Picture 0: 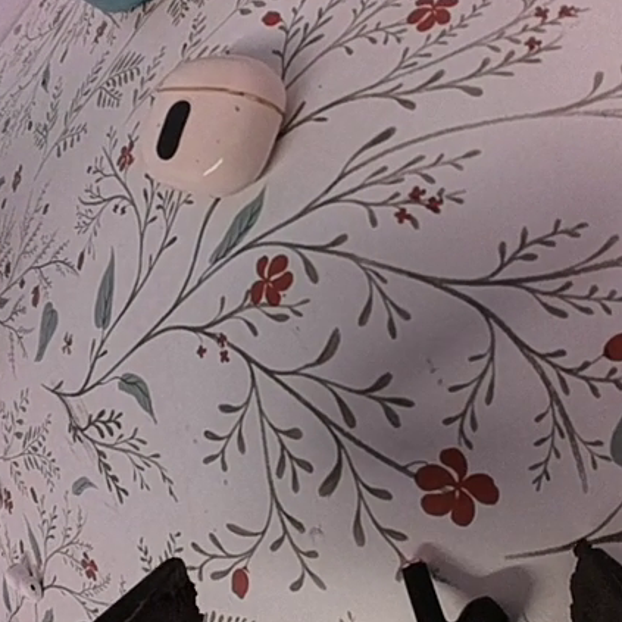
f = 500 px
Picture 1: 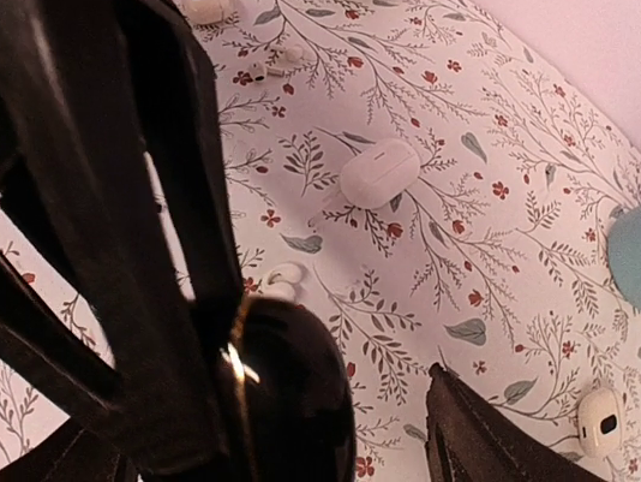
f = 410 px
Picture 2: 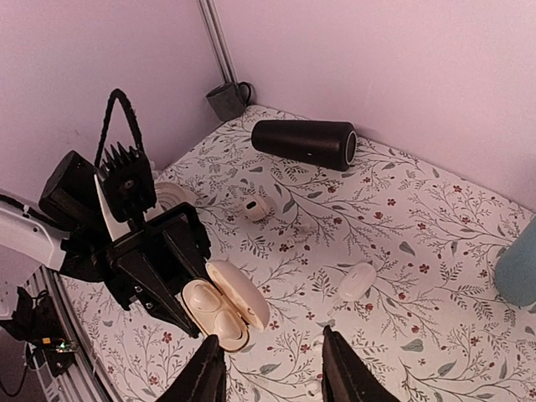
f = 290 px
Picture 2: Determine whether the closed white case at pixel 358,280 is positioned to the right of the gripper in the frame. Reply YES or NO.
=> YES
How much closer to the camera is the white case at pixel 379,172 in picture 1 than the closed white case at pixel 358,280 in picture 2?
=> 4.5 in
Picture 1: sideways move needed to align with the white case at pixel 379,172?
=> 2.8 in to the right
